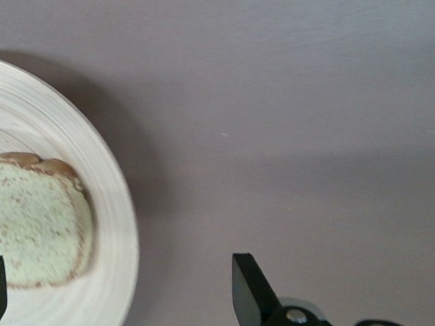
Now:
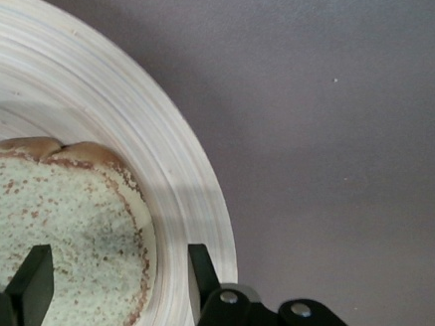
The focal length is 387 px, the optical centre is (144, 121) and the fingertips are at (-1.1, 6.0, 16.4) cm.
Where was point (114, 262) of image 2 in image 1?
[63, 236]
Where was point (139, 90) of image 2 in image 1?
[85, 133]
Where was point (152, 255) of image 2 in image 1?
[87, 234]
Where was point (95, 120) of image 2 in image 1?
[60, 146]
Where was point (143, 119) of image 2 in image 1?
[87, 150]
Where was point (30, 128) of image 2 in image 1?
[22, 146]
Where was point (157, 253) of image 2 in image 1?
[92, 234]
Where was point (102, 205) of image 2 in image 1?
[57, 198]
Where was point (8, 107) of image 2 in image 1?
[10, 133]
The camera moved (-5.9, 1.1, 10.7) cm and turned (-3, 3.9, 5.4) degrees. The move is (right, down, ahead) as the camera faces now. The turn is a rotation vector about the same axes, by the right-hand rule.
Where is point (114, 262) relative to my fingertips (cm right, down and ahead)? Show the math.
Same point in image 1: (63, 236)
Lens distortion: small
Without the rotation = (63, 236) rotated by (3, -3.9, -5.4) degrees = (47, 224)
Disparity in x = 47 - 114 = -67 px
Pixels from centre = 47 - 144 = -97 px
Depth = (focal length × move right - pixels from centre × move ahead) / disparity = (387 × (-5.9) - (-97) × 10.7) / (-67) = (-2283.3 - (-1037.9)) / (-67) = -1245.4 / (-67) = 18.6 cm
Right of the camera = (x - centre x) × depth / focal length = (114 - 144) × 18.6 / 387 = -1.4 cm
Down from the camera = (y - centre y) × depth / focal length = (262 - 121) × 18.6 / 387 = 6.8 cm
From the fingertips = (right, down, depth) - fingertips = (-1.4, 6.8, 18.6) - (-1.1, 6.0, 16.4) = (-0.3, 0.8, 2.2) cm
Between the fingers? no
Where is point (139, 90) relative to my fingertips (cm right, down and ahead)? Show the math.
Same point in image 1: (85, 133)
Lens distortion: small
Without the rotation = (85, 133) rotated by (3, -3.9, -5.4) degrees = (58, 120)
Disparity in x = 58 - 139 = -81 px
Pixels from centre = 58 - 144 = -86 px
Depth = (focal length × move right - pixels from centre × move ahead) / disparity = (387 × (-5.9) - (-86) × 10.7) / (-81) = (-2283.3 - (-920.2)) / (-81) = -1363.1 / (-81) = 16.8 cm
Right of the camera = (x - centre x) × depth / focal length = (139 - 144) × 16.8 / 387 = -0.2 cm
Down from the camera = (y - centre y) × depth / focal length = (90 - 121) × 16.8 / 387 = -1.3 cm
From the fingertips = (right, down, depth) - fingertips = (-0.2, -1.3, 16.8) - (-1.1, 6.0, 16.4) = (0.9, -7.3, 0.4) cm
Between the fingers? no
